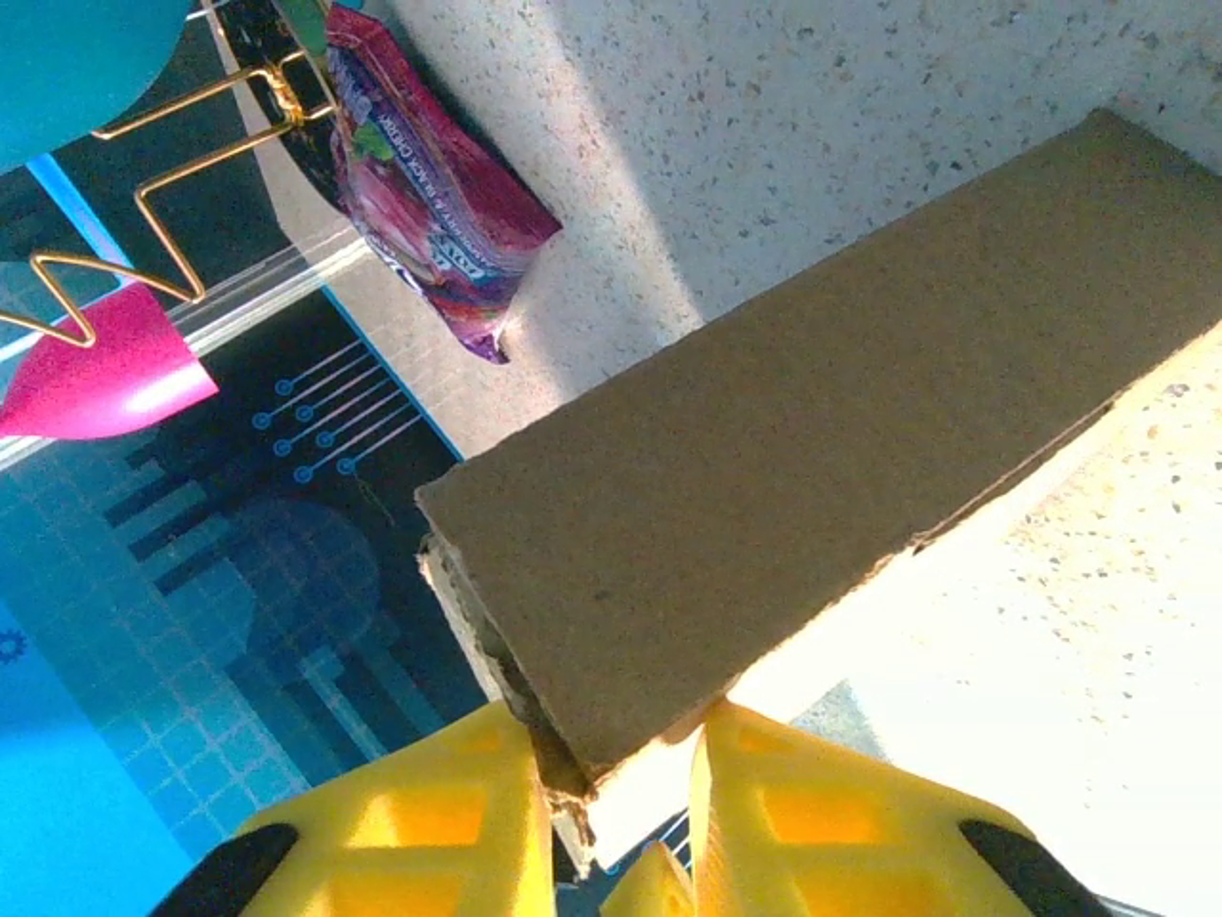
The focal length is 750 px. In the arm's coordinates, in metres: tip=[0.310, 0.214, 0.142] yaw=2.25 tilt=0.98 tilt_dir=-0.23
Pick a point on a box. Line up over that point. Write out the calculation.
Box: at (646, 553)
Where the gripper would land: (624, 743)
Offset right in the image ≈ -0.015 m, after correcting for the viewing angle (in raw pixels, the point is right of the landing spot)
Offset up in the image ≈ 0.011 m
Image right, in the arm's axes = (cos(yaw), sin(yaw)) = (cos(2.25), sin(2.25)) = (-0.628, 0.778)
Image up, in the arm's axes = (-sin(yaw), cos(yaw)) = (-0.778, -0.628)
Move = offset right × image right + offset up × image up = -0.015 × (-0.628, 0.778) + 0.011 × (-0.778, -0.628) = (0.001, -0.019) m
Goal = tip + move = (0.310, 0.214) + (0.001, -0.019) = (0.311, 0.195) m
Distance to move = √(0.001² + (-0.019)²) = 0.019 m
Lined up before moving (within 0.02 m)? 0.019 < 0.02, so yes
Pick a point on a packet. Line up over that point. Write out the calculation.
Packet: at (430, 199)
Where the gripper would land: (624, 743)
Offset right in the image ≈ -0.238 m
Offset up in the image ≈ -0.104 m, after correcting for the viewing angle (in raw pixels, the point is above the landing spot)
Image right, in the arm's axes = (cos(yaw), sin(yaw)) = (cos(2.25), sin(2.25)) = (-0.628, 0.778)
Image up, in the arm's axes = (-sin(yaw), cos(yaw)) = (-0.778, -0.628)
Move = offset right × image right + offset up × image up = -0.238 × (-0.628, 0.778) + (-0.104) × (-0.778, -0.628) = (0.230, -0.120) m
Goal = tip + move = (0.310, 0.214) + (0.230, -0.120) = (0.540, 0.094) m
Distance to move = √(0.230² + (-0.120)²) = 0.259 m
Lined up before moving (within 0.02 m)? 0.259 ≥ 0.02, so no
